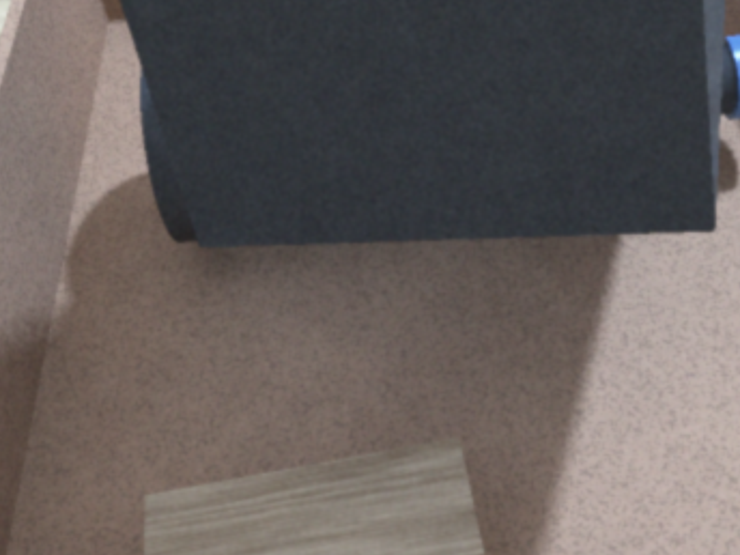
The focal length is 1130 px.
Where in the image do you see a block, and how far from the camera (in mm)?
(310, 551), 300 mm

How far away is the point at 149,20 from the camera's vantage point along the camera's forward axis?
251 millimetres

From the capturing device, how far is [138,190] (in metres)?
0.451

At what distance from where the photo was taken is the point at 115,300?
0.410 meters

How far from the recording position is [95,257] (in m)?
0.427

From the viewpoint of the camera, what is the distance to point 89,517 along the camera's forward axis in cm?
34.8

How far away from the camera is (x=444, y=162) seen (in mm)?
250

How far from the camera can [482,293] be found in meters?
0.390

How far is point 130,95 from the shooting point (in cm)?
49.5
